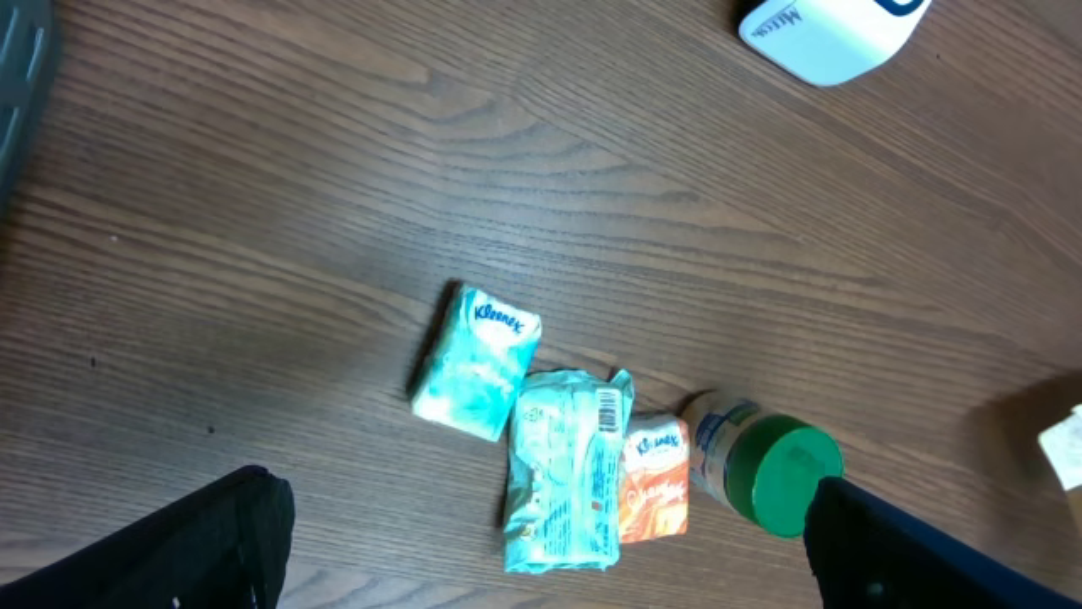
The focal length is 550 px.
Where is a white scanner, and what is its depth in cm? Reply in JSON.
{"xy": [829, 39], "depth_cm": 33.2}
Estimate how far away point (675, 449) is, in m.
0.34
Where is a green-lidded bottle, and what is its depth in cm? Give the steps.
Pixel: (765, 457)
Edges: (725, 502), (780, 415)
Apparent span = √((780 - 725)² + (502 - 415)²) = 103 px
Real span ≈ 6.0 cm
Depth = focal length · real span / apparent span = 550 · 6.0 / 103 = 32.0 cm
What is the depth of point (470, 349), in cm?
29.3
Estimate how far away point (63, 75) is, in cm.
24.7
